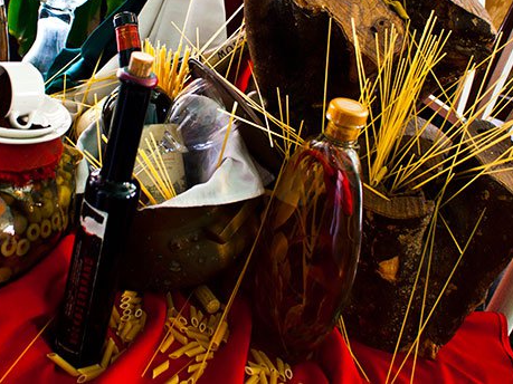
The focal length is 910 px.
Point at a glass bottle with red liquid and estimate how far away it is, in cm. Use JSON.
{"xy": [311, 239], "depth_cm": 94.0}
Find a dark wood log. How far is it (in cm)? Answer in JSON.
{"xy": [486, 247], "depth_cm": 104.6}
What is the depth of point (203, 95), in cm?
112.6
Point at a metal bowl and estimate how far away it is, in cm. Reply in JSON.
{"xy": [186, 245], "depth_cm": 96.5}
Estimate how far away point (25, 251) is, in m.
0.921
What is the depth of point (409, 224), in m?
0.989
